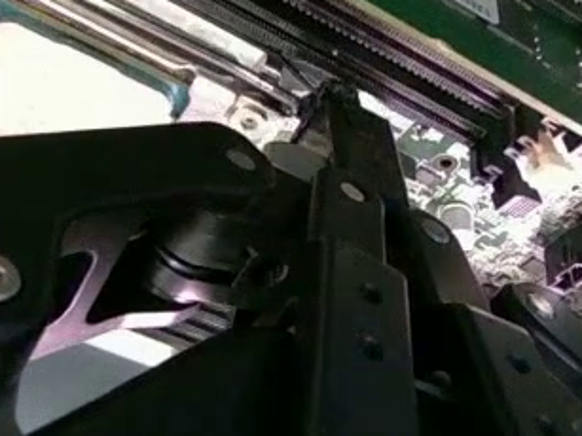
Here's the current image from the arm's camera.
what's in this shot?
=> A close view of black gripper linkages and fingers reaching over a circuit board with long black slots and small components.
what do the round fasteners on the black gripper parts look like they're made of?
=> They look like shiny metal.
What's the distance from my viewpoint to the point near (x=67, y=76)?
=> 15cm
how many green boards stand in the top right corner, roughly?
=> at least one
